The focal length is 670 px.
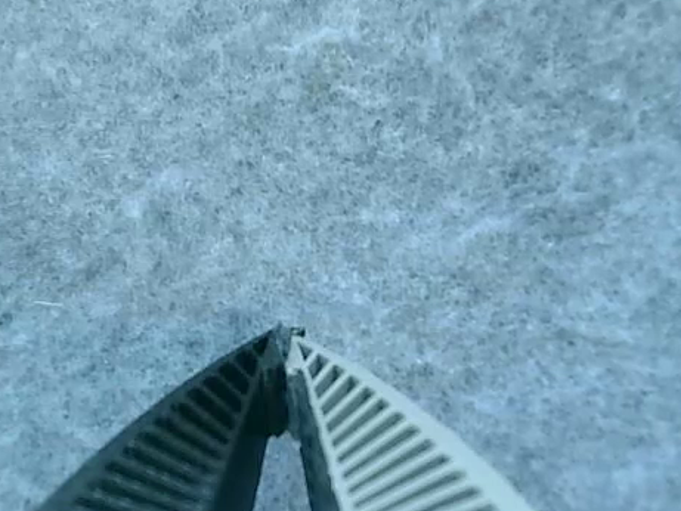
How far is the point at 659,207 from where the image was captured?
12.2cm

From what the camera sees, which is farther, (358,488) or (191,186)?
(191,186)

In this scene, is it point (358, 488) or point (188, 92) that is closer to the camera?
point (358, 488)

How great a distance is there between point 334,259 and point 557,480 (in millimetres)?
57

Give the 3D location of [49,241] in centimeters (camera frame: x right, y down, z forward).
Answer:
(-6.3, -0.3, 14.3)

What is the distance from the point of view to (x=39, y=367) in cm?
14.2

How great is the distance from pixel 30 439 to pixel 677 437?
12.7cm

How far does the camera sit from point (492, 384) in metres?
0.13

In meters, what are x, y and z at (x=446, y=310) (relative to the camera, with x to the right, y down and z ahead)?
(0.020, 0.011, 0.129)

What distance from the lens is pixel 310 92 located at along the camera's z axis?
135 mm

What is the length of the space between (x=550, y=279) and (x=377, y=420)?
4.7 cm

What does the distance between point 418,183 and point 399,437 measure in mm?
54

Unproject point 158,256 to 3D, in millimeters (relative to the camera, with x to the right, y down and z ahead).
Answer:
(-38, 0, 139)

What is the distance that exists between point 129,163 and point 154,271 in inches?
0.93

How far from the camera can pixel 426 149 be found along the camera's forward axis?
131 mm

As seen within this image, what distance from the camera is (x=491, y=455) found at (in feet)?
0.41

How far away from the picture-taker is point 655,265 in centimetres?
12.1

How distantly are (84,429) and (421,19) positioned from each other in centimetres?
10.9

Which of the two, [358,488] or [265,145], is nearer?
[358,488]

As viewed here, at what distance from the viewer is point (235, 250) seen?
136 mm

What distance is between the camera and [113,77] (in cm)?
14.2
